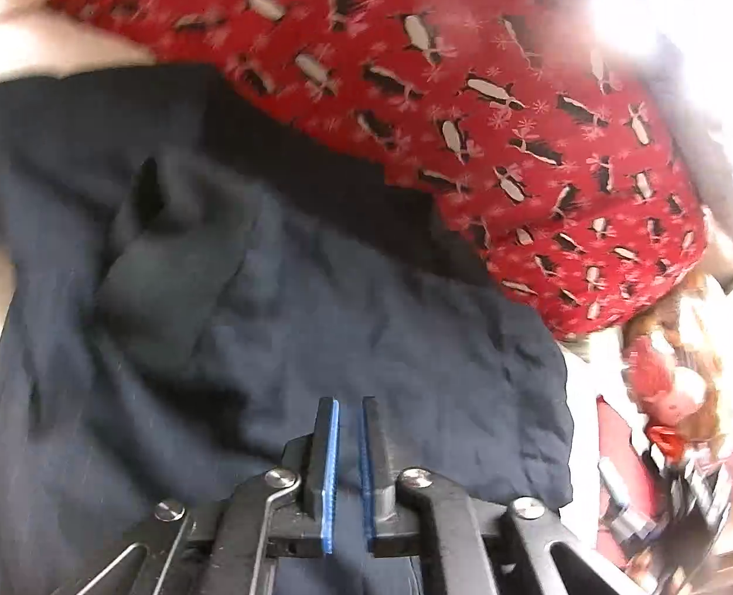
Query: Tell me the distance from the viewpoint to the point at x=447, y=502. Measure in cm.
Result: 6.6 cm
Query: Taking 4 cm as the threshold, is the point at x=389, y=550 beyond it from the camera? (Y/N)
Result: Y
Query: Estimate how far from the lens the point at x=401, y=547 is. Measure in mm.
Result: 63 mm
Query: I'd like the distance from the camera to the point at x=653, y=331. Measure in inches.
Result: 22.9 in
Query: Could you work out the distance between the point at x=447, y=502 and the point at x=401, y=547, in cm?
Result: 1.4 cm
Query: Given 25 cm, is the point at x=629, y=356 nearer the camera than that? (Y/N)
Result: N
